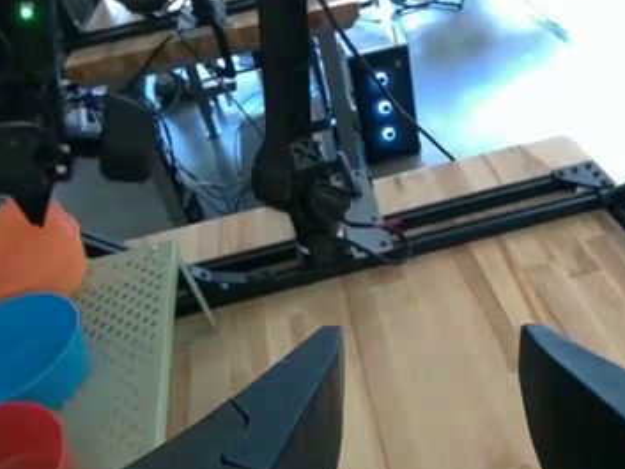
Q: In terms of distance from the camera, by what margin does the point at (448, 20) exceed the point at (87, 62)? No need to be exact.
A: 2.1 m.
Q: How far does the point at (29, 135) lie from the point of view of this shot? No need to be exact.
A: 0.4 m.
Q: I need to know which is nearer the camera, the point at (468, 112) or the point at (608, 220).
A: The point at (608, 220).
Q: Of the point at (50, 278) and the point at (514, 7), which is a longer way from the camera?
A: The point at (514, 7).
